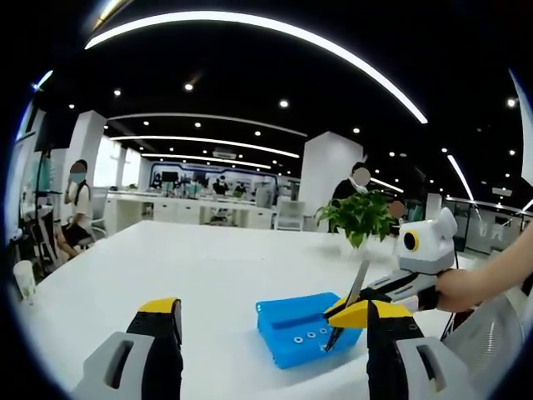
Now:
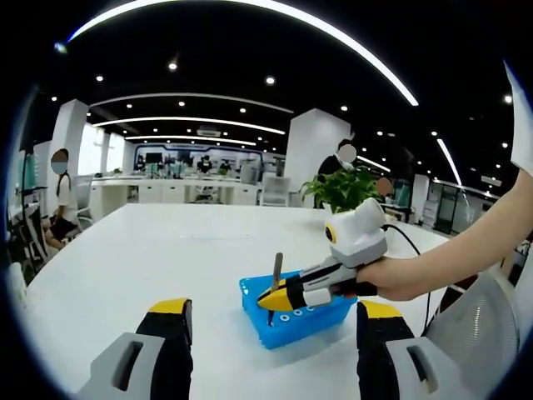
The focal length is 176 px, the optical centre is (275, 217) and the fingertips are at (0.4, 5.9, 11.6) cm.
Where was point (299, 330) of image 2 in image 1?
[312, 352]
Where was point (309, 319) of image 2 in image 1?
[322, 341]
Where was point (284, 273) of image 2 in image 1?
[301, 297]
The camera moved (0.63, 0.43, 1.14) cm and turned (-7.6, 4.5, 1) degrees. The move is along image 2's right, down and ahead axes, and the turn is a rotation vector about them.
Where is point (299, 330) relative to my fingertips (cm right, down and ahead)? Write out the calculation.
Match in image 1: (312, 352)
Lens distortion: too large to triangulate
Depth by eye ≈ 20.5 cm
Right of the camera ≈ 3.2 cm
Down from the camera ≈ 15.6 cm
Offset = (right, down, depth) − fingertips = (3.2, 15.6, 20.5) − (0.4, 5.9, 11.6) = (2.8, 9.7, 8.9) cm
Is that point where the fingertips would close? no
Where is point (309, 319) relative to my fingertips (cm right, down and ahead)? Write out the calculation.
Match in image 1: (322, 341)
Lens distortion: too large to triangulate
Depth by eye ≈ 20.5 cm
Right of the camera ≈ 4.5 cm
Down from the camera ≈ 13.8 cm
Offset = (right, down, depth) − fingertips = (4.5, 13.8, 20.5) − (0.4, 5.9, 11.6) = (4.1, 7.9, 8.9) cm
Is that point where the fingertips would close? no
